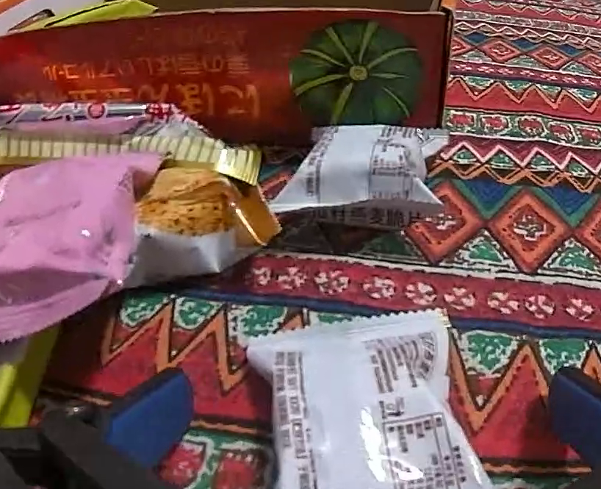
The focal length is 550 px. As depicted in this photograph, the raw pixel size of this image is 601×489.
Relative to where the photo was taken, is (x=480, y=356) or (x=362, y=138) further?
(x=362, y=138)

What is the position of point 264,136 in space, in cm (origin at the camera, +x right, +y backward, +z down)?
(-1.8, -26.3, -5.2)

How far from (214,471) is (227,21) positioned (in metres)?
0.18

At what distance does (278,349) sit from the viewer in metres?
0.15

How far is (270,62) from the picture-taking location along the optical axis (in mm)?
235

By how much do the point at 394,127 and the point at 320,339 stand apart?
0.338 feet

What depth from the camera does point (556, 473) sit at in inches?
4.94

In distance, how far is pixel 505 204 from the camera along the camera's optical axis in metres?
0.22

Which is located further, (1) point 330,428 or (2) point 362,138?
(2) point 362,138

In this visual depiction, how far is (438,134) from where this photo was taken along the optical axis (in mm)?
235

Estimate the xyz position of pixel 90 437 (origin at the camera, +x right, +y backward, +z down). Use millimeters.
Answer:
(-35, -80, 31)

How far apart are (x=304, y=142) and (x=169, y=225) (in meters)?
0.10

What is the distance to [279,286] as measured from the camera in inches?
7.58

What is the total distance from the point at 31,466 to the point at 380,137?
0.553 ft

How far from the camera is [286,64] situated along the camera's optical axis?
0.23 meters

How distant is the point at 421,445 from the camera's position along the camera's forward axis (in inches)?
4.86

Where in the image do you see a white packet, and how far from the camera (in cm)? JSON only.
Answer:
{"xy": [378, 422], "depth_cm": 12.8}
